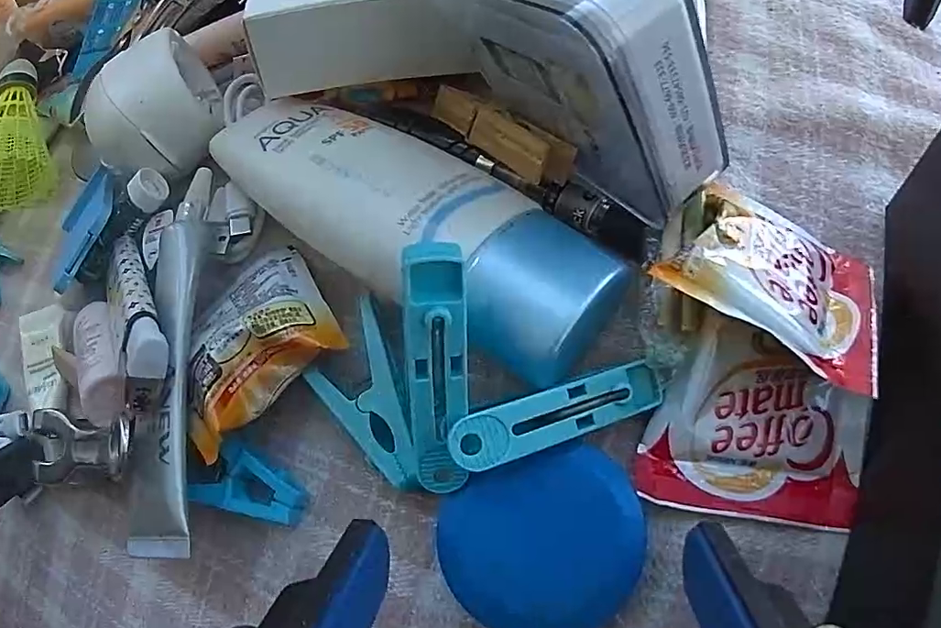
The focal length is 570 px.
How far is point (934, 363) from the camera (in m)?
0.104
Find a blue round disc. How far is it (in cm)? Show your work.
Location: (540, 542)
Edges: (446, 581), (643, 517)
Span in the image = √((643 - 446)² + (581 - 517)²) = 207 px
Actual span ≈ 4.8 cm
Depth = focal length · actual span / span in the image = 570 · 4.8 / 207 = 13.2 cm
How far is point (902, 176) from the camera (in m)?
0.154
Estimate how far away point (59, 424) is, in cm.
13.1
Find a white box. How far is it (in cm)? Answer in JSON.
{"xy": [341, 8], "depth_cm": 12.5}
